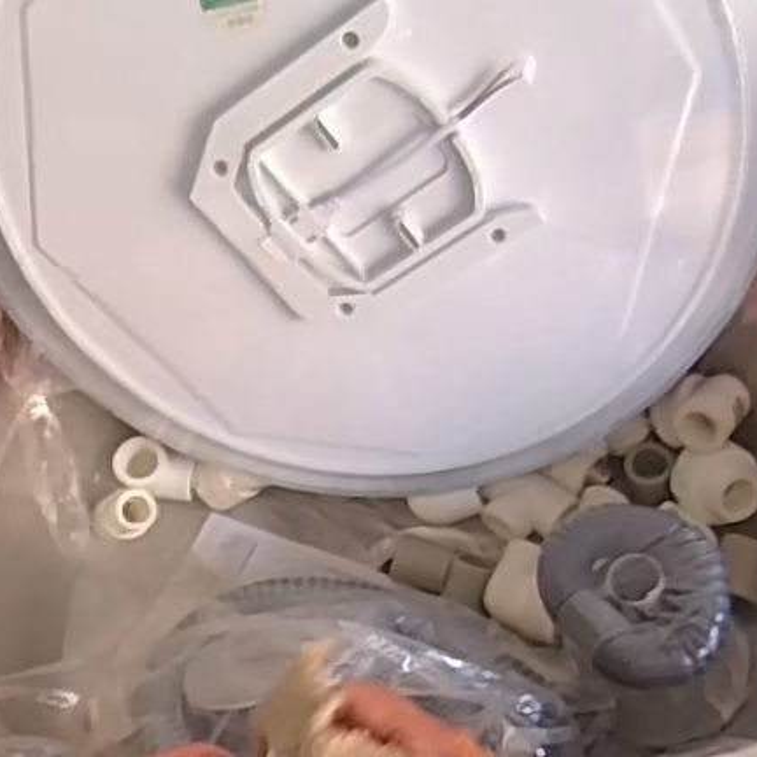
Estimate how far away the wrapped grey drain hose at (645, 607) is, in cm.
55.2
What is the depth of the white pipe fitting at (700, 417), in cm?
65.5
